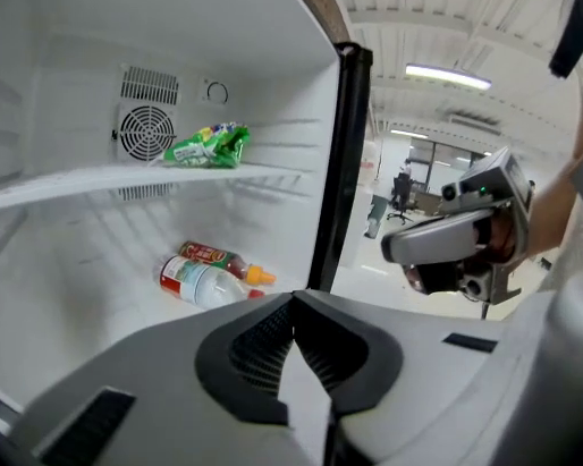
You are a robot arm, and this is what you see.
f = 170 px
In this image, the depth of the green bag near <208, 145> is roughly 14 cm.
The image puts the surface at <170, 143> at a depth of 21 cm.
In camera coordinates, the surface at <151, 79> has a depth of 14 cm.
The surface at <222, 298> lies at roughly 22 cm from the camera.
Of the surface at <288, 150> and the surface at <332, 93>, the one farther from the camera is the surface at <288, 150>.
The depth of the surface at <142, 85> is 14 cm.
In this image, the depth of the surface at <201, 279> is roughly 22 cm.
